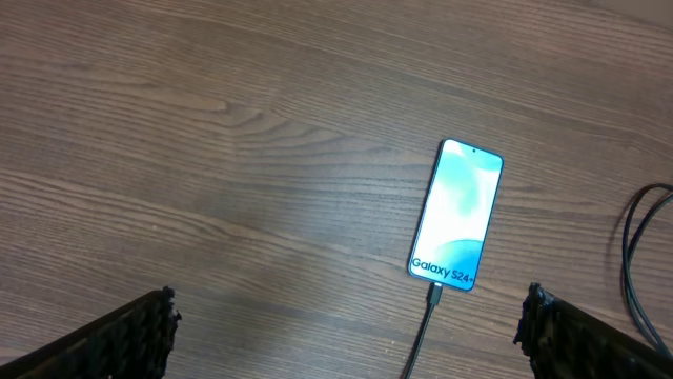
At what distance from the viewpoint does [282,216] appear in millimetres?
361

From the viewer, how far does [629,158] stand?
16.43 inches

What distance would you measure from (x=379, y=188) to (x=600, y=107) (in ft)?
0.998

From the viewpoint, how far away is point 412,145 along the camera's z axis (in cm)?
38.7

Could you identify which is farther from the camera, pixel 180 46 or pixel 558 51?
pixel 558 51

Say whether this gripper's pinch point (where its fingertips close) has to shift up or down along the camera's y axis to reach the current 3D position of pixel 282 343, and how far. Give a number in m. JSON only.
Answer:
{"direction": "down", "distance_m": 0.122}

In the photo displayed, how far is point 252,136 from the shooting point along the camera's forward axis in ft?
1.209

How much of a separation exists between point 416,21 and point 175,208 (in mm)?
348

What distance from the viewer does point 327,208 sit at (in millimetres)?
368

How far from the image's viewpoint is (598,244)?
0.398 m

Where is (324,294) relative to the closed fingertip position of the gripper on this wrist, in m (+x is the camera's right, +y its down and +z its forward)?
(-0.013, 0.075, 0.261)

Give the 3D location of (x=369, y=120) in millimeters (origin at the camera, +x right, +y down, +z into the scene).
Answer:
(36, -78, 385)

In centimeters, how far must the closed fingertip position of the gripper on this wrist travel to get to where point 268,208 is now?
27.5

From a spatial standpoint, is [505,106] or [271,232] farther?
[505,106]

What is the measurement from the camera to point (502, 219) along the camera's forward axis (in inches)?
15.30

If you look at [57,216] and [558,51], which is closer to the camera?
[57,216]

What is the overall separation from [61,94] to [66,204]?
0.381 feet

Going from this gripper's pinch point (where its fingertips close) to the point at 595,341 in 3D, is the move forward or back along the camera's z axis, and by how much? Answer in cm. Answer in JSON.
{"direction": "back", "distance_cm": 2.6}

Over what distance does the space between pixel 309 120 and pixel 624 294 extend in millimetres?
416

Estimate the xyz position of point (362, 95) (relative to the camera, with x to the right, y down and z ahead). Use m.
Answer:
(0.028, -0.108, 0.388)

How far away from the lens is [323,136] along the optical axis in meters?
0.377

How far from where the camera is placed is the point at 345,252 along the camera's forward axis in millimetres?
364

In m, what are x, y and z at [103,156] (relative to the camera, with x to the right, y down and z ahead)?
(-0.241, -0.035, 0.348)

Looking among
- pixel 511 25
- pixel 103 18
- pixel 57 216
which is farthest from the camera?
pixel 511 25

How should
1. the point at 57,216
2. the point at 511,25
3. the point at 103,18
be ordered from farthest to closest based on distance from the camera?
1. the point at 511,25
2. the point at 103,18
3. the point at 57,216

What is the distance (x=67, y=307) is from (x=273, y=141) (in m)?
0.258

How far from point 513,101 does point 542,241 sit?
0.552ft
